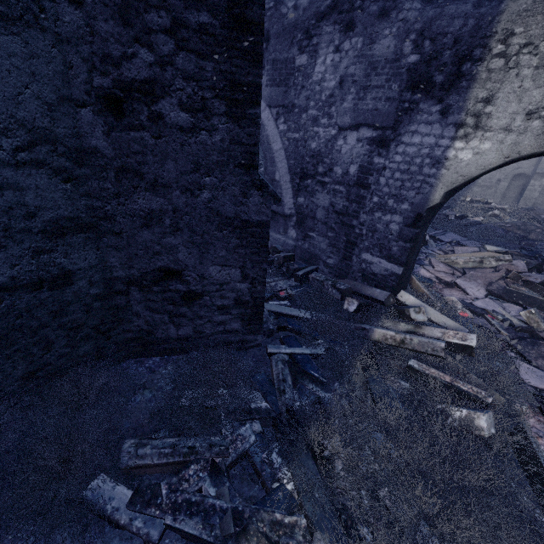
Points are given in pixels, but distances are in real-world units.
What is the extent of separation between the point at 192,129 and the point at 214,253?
4.02 ft

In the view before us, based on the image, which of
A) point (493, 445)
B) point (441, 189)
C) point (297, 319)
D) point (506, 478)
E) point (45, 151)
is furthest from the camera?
point (297, 319)

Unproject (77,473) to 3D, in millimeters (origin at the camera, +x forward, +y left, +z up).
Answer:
(2209, 1577, -1633)

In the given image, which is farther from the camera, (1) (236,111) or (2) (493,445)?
(2) (493,445)

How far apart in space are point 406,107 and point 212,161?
2.90 meters

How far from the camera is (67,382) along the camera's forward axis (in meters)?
2.78

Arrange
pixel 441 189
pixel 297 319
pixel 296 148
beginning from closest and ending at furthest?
pixel 441 189 → pixel 297 319 → pixel 296 148

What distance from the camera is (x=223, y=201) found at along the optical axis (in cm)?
277

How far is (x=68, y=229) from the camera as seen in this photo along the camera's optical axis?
2.45m

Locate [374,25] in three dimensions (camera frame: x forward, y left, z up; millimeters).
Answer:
(3721, -1401, 3366)

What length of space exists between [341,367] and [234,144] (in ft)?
9.29

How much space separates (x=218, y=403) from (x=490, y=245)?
9.16 m

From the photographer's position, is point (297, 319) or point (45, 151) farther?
point (297, 319)

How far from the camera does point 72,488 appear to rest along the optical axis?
2.14 m

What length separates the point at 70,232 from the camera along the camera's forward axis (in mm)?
2477

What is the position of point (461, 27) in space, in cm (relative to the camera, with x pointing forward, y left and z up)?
(313, -217, 281)

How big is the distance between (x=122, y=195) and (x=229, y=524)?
2.87 meters

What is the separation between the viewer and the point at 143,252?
2.85m

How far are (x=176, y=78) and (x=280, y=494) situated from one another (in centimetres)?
354

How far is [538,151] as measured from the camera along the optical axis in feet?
9.79

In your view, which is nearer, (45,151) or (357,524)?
(357,524)

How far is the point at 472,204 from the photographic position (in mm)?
13625

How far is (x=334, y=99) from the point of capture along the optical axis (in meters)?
4.33
